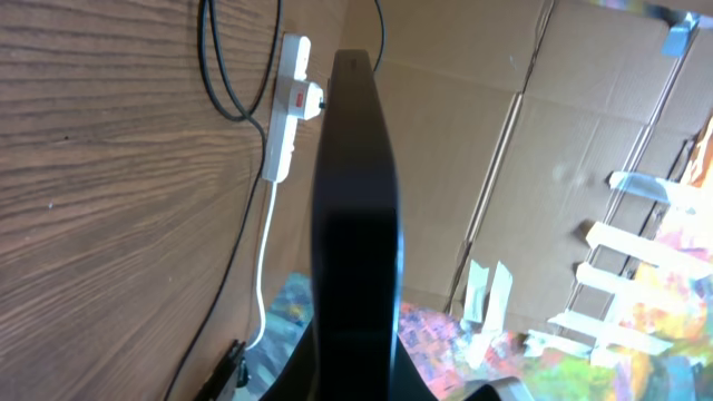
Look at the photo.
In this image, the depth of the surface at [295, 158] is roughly 27.9 inches.
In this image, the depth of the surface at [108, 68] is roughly 8.2 inches.
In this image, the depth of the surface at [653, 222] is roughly 34.8 inches.
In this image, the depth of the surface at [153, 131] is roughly 10.3 inches.
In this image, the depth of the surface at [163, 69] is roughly 10.0 inches.
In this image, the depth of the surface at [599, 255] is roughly 36.2 inches.
